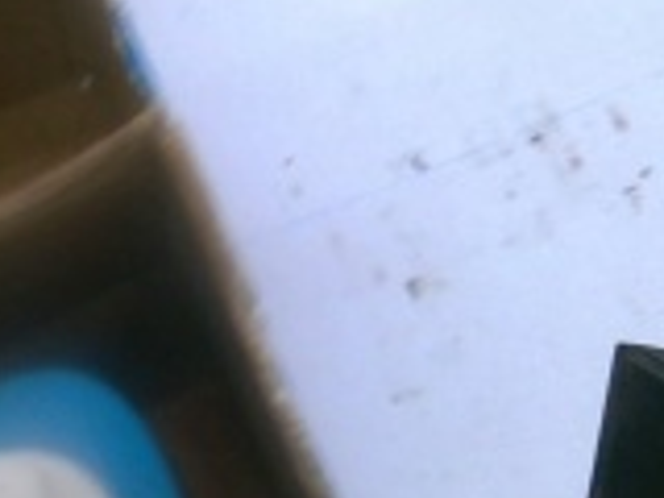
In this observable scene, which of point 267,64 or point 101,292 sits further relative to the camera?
point 267,64

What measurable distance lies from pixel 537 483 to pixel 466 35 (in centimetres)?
17.2

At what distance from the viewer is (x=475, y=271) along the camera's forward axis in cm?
35.7

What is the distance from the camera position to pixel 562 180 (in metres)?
0.37

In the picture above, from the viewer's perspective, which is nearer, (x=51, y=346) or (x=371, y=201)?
(x=51, y=346)

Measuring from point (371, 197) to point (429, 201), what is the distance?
2.2cm

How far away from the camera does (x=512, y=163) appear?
36.9 cm

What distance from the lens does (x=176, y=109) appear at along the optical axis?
1.165ft

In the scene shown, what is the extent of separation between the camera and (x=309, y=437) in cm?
33.3

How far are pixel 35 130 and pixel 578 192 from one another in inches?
8.16

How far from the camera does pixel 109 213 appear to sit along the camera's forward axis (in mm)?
219

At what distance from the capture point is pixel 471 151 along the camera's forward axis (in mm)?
368

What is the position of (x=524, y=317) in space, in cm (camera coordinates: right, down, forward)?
(6.8, 2.6, 35.6)

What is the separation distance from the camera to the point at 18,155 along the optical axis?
33.5cm

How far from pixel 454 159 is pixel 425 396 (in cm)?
9.1

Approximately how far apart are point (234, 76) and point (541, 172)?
0.12m

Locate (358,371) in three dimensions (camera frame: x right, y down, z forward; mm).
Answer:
(9, 46, 342)

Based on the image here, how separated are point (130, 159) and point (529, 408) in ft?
0.68

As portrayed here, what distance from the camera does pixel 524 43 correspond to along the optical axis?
381 millimetres

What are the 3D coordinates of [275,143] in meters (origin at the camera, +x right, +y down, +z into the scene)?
(-0.023, -0.041, 0.357)
